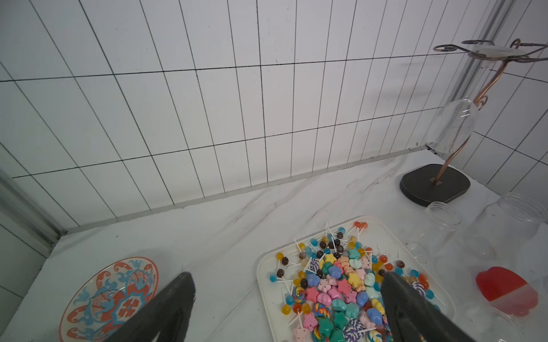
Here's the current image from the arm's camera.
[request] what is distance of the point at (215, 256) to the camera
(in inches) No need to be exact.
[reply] ~15 inches
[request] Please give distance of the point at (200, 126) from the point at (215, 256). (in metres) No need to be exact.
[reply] ~0.27 metres
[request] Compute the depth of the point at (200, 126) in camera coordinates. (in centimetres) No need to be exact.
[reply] ~44 centimetres
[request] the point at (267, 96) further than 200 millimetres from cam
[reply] Yes
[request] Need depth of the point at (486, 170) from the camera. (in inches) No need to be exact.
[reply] ~25 inches
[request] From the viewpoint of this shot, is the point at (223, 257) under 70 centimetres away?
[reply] Yes
